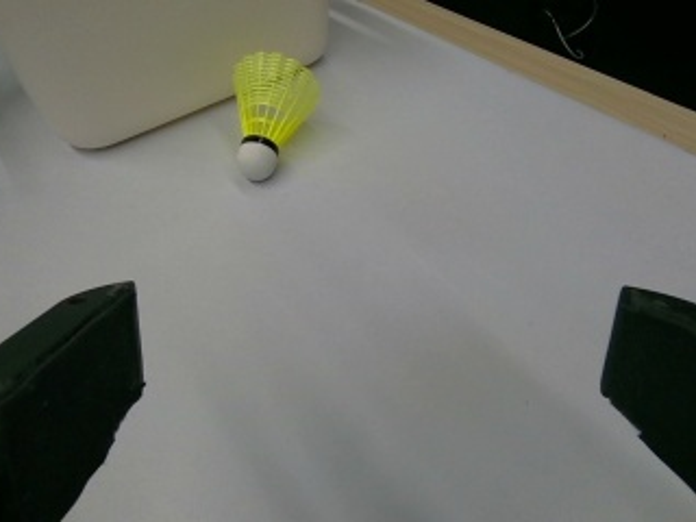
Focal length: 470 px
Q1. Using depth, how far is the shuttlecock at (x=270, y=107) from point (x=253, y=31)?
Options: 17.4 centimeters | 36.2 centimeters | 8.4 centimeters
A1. 8.4 centimeters

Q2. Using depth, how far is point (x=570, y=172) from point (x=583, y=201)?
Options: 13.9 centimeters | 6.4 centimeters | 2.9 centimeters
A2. 2.9 centimeters

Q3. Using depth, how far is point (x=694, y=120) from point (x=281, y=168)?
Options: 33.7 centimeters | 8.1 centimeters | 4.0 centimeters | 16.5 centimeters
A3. 33.7 centimeters

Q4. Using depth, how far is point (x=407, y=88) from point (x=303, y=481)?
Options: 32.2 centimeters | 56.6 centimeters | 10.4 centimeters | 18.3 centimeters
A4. 32.2 centimeters

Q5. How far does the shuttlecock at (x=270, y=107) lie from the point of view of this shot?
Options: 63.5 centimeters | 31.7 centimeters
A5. 31.7 centimeters

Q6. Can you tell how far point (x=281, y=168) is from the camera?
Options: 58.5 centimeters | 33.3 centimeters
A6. 33.3 centimeters

